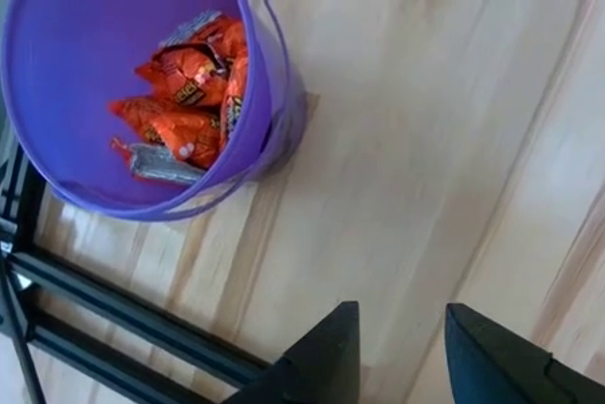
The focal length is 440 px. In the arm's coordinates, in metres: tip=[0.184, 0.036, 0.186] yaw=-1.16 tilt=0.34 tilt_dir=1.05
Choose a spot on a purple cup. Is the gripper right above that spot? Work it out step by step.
Purple cup: pixel (132, 109)
Going straight down, the gripper lands at: (440, 252)
Gap right in the image ~ -0.194 m
Gap up in the image ~ 0.095 m
Image right, in the arm's axes = (cos(yaw), sin(yaw)) = (cos(-1.16), sin(-1.16)) = (0.399, -0.917)
Image up, in the arm's axes = (-sin(yaw), cos(yaw)) = (0.917, 0.399)
Move = gap right * image right + gap up * image up = -0.194 * (0.399, -0.917) + 0.095 * (0.917, 0.399) = (0.010, 0.216) m
Target = tip + move = (0.184, 0.036) + (0.010, 0.216) = (0.194, 0.252) m
Distance to move = sqrt(0.010**2 + 0.216**2) = 0.216 m
Lined up (within 0.02 m)? 0.216 >= 0.02, so no
